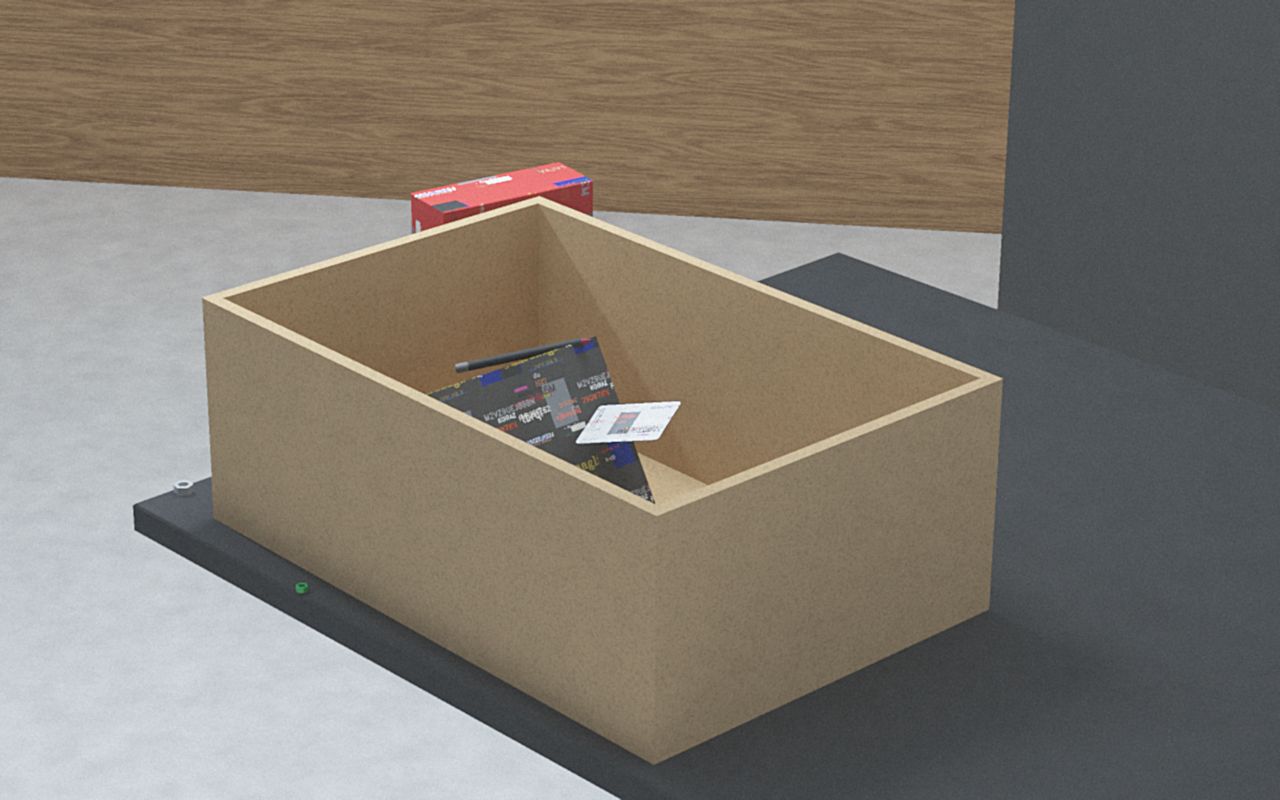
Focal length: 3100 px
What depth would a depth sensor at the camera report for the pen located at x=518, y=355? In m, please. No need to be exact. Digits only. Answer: 2.8
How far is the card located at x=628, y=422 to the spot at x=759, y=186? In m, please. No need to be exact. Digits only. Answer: 3.1
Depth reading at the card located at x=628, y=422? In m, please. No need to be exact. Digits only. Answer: 2.8
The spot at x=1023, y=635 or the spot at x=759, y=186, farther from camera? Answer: spot at x=759, y=186
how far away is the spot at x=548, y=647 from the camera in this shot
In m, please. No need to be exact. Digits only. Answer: 2.5
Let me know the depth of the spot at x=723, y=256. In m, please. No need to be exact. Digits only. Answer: 5.7
